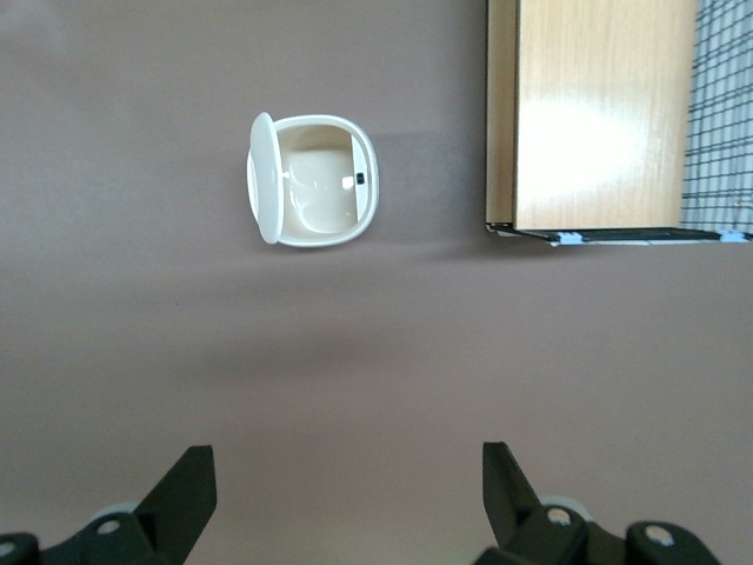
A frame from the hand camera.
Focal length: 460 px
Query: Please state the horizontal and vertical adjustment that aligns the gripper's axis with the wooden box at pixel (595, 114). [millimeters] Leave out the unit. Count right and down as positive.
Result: [204, -173]
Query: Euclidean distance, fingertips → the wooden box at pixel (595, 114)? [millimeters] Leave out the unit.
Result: 388
